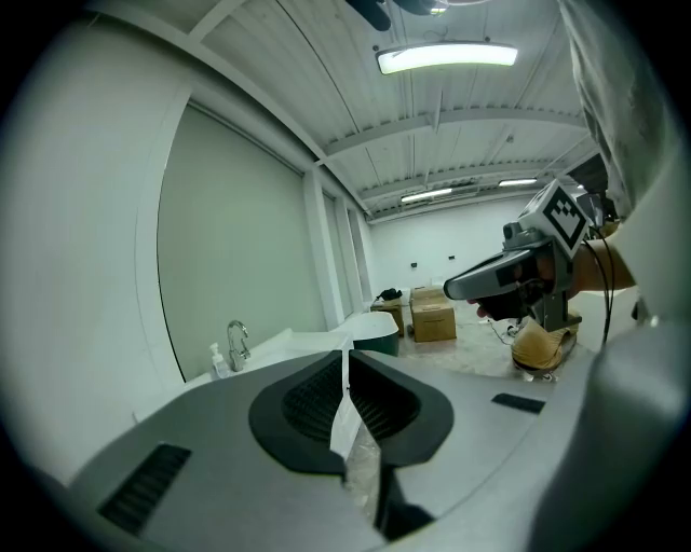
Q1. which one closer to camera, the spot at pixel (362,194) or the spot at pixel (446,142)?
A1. The spot at pixel (446,142)

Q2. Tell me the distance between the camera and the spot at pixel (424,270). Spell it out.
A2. Four hundred seventy-five centimetres

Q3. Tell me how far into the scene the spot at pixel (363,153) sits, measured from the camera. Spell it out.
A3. Two hundred eighteen centimetres

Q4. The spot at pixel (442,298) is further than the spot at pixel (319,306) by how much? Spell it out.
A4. Forty-seven centimetres

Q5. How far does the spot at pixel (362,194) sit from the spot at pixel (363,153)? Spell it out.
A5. One hundred thirty-seven centimetres

